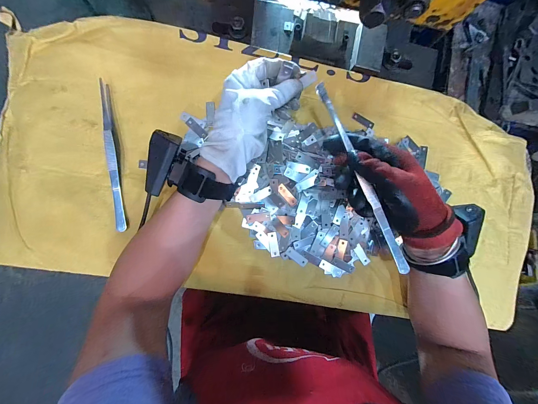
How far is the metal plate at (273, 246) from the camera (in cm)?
32.5
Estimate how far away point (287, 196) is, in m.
0.32
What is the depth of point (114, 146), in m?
0.29
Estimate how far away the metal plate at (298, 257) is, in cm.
32.8
